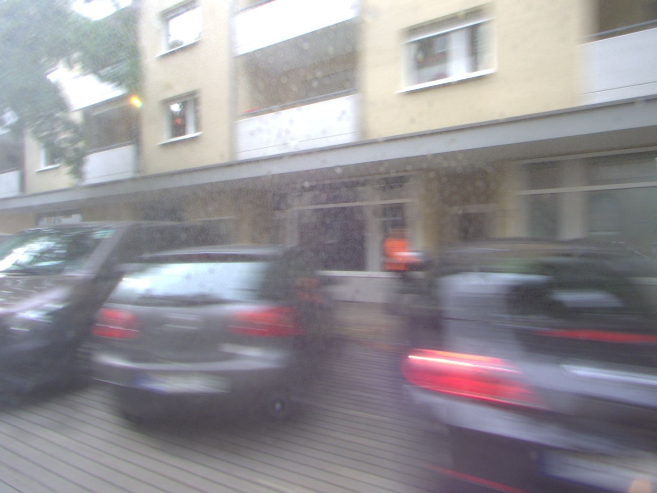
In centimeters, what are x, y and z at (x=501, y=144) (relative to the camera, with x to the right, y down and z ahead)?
(294, -166, 726)

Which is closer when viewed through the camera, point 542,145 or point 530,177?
point 542,145

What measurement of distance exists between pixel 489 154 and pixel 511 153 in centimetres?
38

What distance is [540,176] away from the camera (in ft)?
27.1

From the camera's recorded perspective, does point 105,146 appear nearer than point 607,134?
No

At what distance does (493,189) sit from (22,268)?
896cm

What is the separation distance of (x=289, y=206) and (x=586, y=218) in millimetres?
8597

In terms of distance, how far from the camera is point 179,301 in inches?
135

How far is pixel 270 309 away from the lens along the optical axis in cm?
327

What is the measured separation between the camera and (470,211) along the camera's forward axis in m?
10.3

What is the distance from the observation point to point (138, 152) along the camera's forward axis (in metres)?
15.1

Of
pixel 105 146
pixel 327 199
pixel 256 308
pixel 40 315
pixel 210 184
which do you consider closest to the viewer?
pixel 256 308

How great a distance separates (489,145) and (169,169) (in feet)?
34.6

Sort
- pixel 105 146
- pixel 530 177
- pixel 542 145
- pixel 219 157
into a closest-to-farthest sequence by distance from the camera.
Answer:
pixel 542 145, pixel 530 177, pixel 219 157, pixel 105 146

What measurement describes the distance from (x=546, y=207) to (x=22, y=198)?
1810 cm

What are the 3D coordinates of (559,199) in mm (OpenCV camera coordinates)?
(4385, -844, 8066)

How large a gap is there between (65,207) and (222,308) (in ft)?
58.7

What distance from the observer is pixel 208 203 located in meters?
13.4

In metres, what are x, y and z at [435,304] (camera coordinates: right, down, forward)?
(0.76, 0.39, 3.02)

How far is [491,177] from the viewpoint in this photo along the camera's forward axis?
999cm

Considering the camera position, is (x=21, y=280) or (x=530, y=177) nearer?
(x=21, y=280)

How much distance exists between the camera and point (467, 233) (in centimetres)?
1042

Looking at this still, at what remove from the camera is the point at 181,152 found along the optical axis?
45.7 ft
